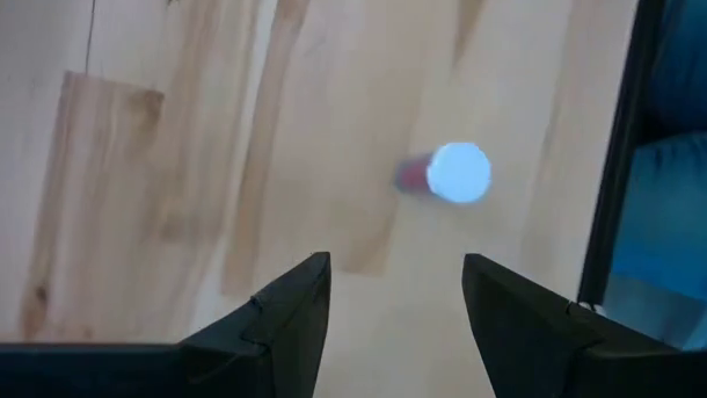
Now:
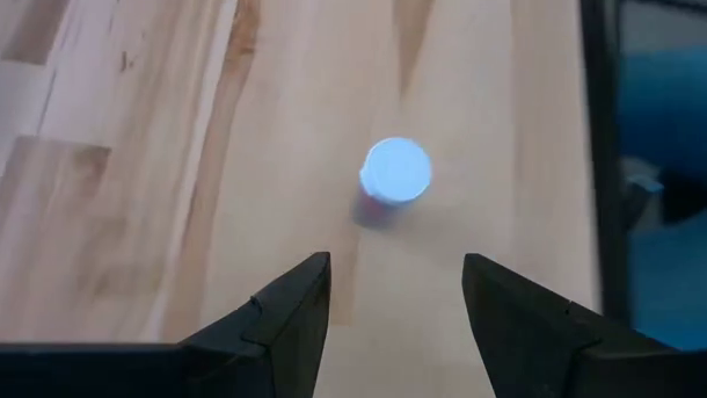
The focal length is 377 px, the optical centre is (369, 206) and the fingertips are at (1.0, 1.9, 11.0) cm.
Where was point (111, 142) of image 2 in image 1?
[164, 86]
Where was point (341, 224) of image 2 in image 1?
[382, 189]
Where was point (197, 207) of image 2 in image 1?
[252, 162]
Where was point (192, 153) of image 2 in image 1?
[247, 105]
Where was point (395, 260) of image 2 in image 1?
[426, 227]
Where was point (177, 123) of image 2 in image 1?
[231, 71]
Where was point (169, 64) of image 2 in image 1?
out of view
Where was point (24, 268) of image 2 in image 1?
[94, 211]
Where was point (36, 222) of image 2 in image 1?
[98, 166]
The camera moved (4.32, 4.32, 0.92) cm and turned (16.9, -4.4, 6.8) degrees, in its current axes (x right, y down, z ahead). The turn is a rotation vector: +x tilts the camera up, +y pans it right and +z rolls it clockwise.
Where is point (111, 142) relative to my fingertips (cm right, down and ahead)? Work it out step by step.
Match in image 1: (164, 86)
Lens distortion: small
Without the rotation = (164, 86) rotated by (-16.9, 4.4, -6.8) degrees = (202, 224)
Parallax in x = 202 - 111 = 91 px
Pixels from centre = 202 - 369 = -167 px
Depth = (focal length * move right - pixels from centre * move ahead) / parallax = (377 * 4.32 - (-167) * 0.92) / 91 = (1628.64 - (-153.64)) / 91 = 1782.28 / 91 = 19.6 cm
Right of the camera ~ -13.6 cm
Down from the camera ~ -3.4 cm
Offset = (right, down, depth) - fingertips = (-13.6, -3.4, 19.6) - (1.0, 1.9, 11.0) = (-14.6, -5.3, 8.6) cm
If I closed now, would that point be between the fingertips? no
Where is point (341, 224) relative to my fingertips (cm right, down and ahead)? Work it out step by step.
Match in image 1: (382, 189)
Lens distortion: small
Without the rotation = (382, 189) rotated by (-16.9, 4.4, -6.8) degrees = (417, 299)
Parallax in x = 417 - 341 = 76 px
Pixels from centre = 417 - 369 = 48 px
Depth = (focal length * move right - pixels from centre * move ahead) / parallax = (377 * 4.32 - 48 * 0.92) / 76 = (1628.64 - 44.16) / 76 = 1584.48 / 76 = 20.8 cm
Right of the camera = (x - centre x) * depth / focal length = (341 - 369) * 20.8 / 377 = -1.5 cm
Down from the camera = (y - centre y) * depth / focal length = (224 - 206) * 20.8 / 377 = 1.0 cm
Offset = (right, down, depth) - fingertips = (-1.5, 1.0, 20.8) - (1.0, 1.9, 11.0) = (-2.5, -0.9, 9.8) cm
If I closed now, would that point be between the fingertips? no
